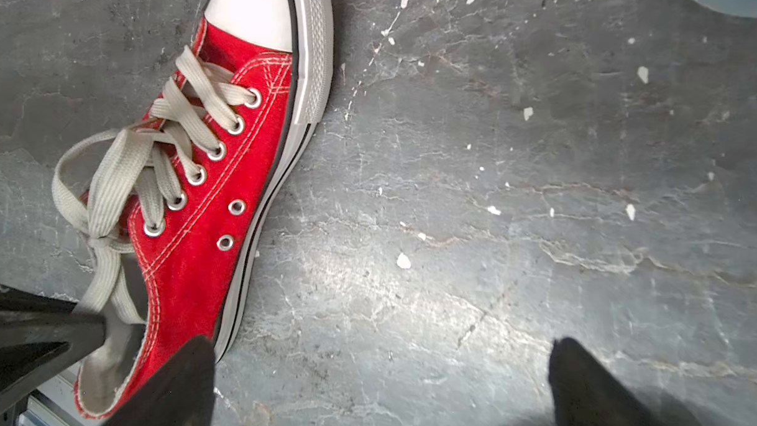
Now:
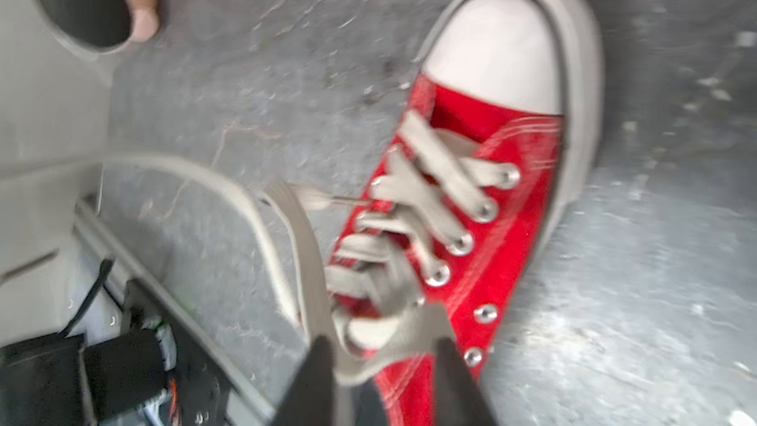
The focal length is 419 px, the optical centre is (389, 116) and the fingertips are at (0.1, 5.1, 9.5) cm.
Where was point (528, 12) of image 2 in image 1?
out of view
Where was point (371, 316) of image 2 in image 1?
[138, 208]
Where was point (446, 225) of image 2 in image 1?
[203, 136]
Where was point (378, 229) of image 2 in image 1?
[149, 140]
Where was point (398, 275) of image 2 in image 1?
[163, 176]
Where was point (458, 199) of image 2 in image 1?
[214, 115]
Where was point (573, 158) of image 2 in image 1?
[303, 87]
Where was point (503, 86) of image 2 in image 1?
[252, 27]
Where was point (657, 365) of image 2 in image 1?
[359, 236]
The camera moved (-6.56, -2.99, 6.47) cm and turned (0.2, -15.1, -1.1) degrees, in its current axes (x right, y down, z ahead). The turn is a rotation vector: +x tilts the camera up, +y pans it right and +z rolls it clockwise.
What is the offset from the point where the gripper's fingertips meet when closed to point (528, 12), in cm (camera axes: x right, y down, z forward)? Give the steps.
Same point in image 1: out of view, so can't triangulate
Depth ≈ 16.4 cm
Right of the camera ≈ 5.5 cm
Down from the camera ≈ -3.8 cm
From the fingertips = (right, down, depth) - fingertips = (5.5, -3.8, 16.4) - (0.1, 5.1, 9.5) = (5.4, -8.9, 6.9) cm
Would closing now pinch that exact spot? no
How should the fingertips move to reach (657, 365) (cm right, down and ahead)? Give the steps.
Same point in image 1: (359, 236)
Lens distortion: small
Corrected for the turn = (359, 236) rotated by (-0.2, 15.1, 1.1) degrees = (468, 240)
Disparity in x = 468 - 657 = -189 px
Pixels from centre = 468 - 389 = 79 px
Depth = (focal length * move right - pixels from centre * move ahead) / disparity = (419 * (-6.56) - 79 * 6.47) / (-189) = (-2748.64 - 511.13) / (-189) = -3259.77 / (-189) = 17.2 cm
Right of the camera ≈ 11.1 cm
Down from the camera ≈ 9.6 cm
From the fingertips = (right, down, depth) - fingertips = (11.1, 9.6, 17.2) - (0.1, 5.1, 9.5) = (11.0, 4.5, 7.7) cm
Would closing now pinch that exact spot? no
